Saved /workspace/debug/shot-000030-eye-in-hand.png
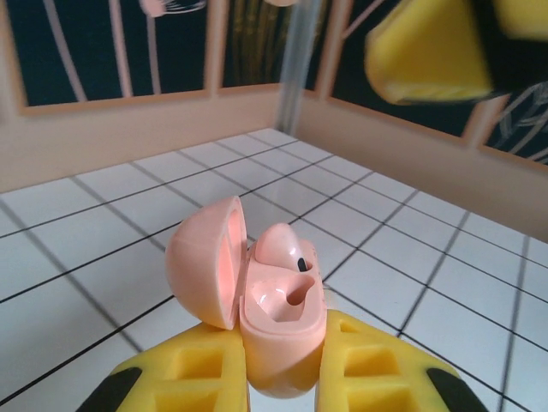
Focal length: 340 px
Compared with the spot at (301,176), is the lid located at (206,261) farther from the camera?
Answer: No
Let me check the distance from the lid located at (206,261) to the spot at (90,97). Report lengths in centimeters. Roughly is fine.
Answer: 52 cm
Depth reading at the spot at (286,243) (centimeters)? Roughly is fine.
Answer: 9 cm
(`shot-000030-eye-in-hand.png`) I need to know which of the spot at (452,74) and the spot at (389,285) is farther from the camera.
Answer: The spot at (389,285)
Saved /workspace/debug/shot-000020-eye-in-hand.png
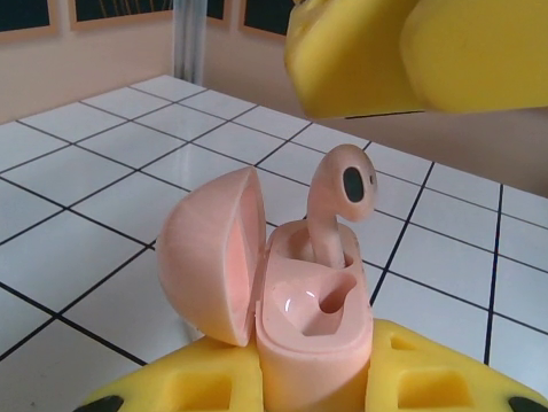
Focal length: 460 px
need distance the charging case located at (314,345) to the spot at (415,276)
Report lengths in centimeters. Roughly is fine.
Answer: 39 cm
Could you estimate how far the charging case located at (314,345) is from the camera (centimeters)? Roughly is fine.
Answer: 7 cm
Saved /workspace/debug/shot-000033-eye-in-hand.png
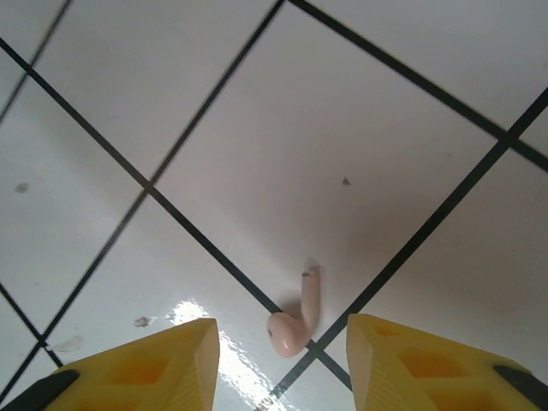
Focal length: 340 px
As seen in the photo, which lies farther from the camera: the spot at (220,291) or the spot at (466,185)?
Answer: The spot at (220,291)
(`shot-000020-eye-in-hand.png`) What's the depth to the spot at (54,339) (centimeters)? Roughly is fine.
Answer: 33 cm
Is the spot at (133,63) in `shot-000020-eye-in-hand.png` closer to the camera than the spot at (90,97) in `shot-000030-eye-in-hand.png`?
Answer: No
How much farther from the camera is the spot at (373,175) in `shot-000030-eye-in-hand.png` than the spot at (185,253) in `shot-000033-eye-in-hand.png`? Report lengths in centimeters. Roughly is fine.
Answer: 57 cm
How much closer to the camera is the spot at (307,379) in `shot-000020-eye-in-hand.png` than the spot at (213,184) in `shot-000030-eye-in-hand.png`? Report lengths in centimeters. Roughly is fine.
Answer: 50 cm
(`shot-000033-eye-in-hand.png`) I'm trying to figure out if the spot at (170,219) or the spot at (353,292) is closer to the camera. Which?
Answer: The spot at (353,292)
